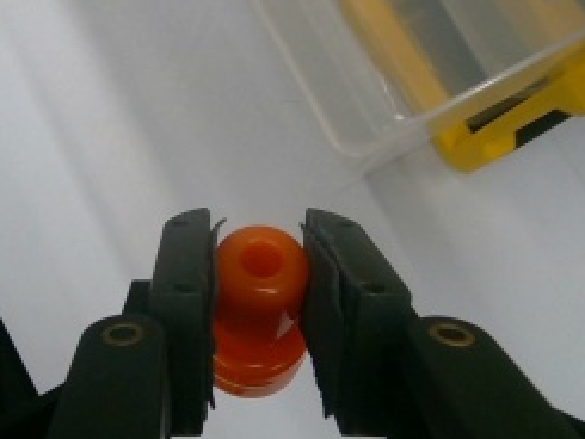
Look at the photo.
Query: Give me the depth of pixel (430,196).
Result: 0.329 meters.
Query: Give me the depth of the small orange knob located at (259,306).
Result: 0.096 meters.
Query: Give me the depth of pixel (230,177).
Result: 0.317 meters.
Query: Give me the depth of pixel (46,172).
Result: 0.303 meters.
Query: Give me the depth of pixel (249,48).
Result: 0.329 meters.
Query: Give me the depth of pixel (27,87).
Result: 0.309 meters.
